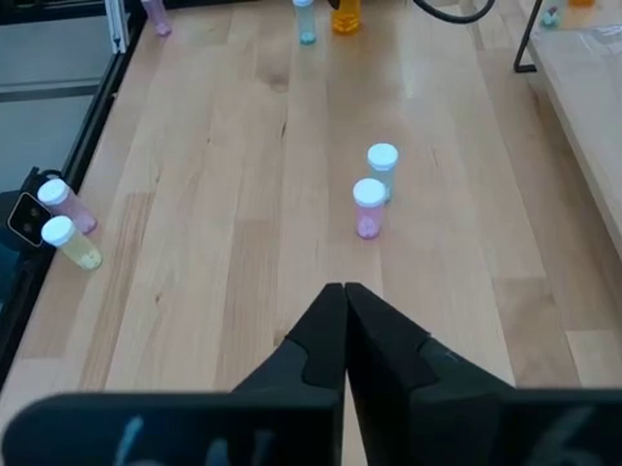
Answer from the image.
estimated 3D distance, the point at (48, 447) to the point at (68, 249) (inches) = 15.5
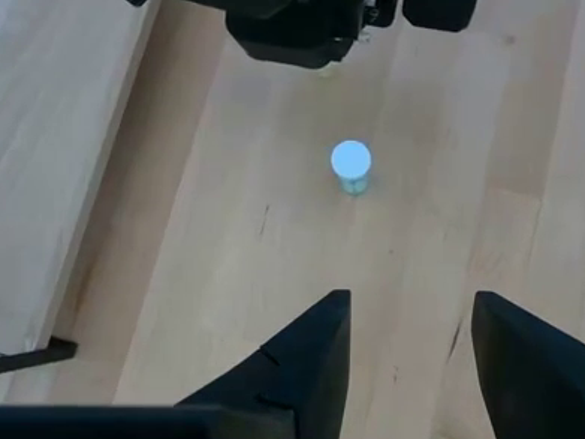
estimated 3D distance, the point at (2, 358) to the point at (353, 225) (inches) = 9.7
